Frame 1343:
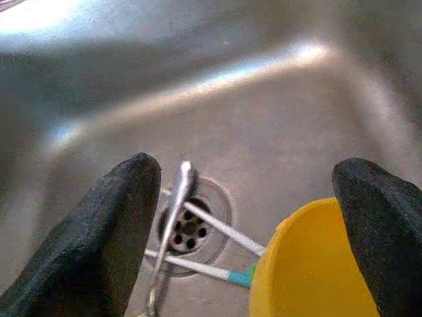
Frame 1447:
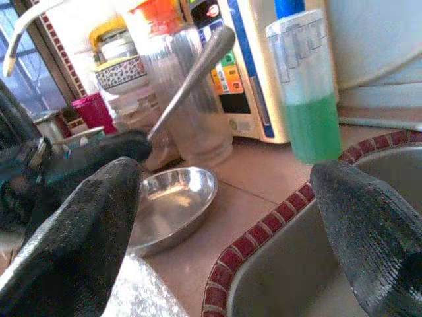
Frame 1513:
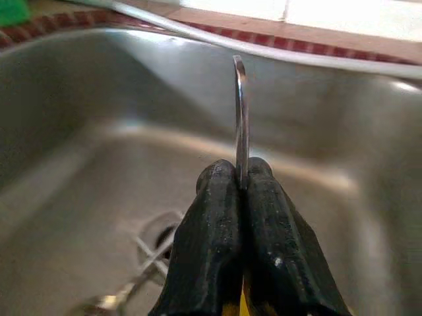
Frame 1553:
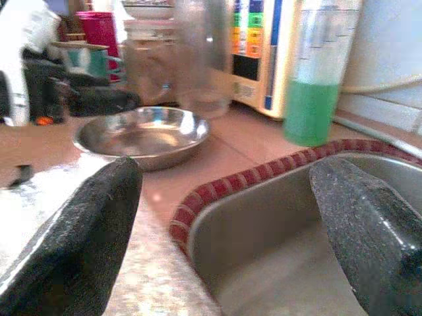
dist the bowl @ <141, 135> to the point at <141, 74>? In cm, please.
13.1 centimeters

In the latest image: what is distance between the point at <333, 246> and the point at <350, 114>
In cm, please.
44.0 centimeters

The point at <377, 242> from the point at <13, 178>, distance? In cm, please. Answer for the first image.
34.5 centimeters

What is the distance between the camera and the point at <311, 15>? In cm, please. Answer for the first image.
23.2 centimeters

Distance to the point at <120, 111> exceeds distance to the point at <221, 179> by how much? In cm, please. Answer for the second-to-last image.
27.2 centimeters

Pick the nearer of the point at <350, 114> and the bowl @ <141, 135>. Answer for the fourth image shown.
The bowl @ <141, 135>

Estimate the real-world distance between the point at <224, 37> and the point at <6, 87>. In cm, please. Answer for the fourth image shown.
29.7 centimeters

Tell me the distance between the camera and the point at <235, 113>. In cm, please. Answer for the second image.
41.3 centimeters

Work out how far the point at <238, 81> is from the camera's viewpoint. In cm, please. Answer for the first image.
29.0 centimeters

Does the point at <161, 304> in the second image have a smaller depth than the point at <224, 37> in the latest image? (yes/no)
Yes

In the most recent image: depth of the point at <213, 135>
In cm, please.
38.2 centimeters

